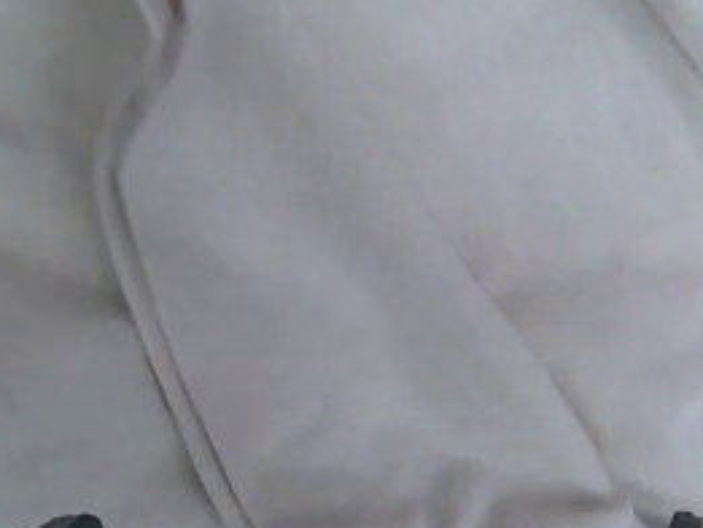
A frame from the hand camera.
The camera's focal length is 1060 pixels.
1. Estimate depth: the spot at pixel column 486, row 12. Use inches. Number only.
9.1
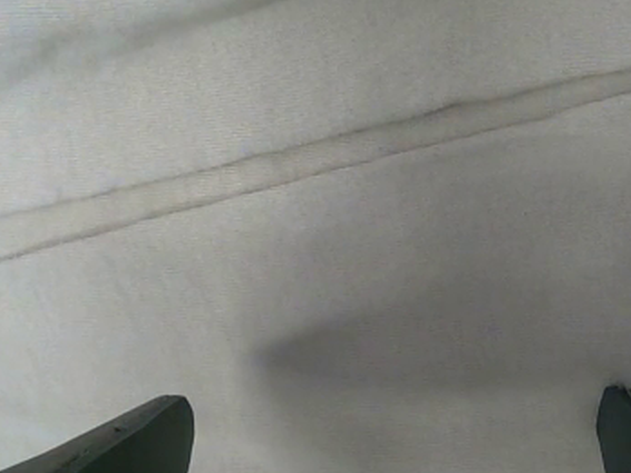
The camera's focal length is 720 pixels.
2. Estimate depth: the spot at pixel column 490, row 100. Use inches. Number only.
5.4
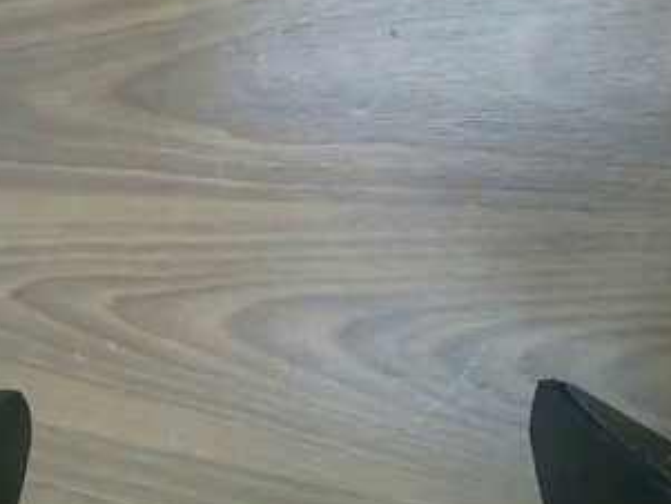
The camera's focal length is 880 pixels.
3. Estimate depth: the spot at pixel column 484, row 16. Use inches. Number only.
7.9
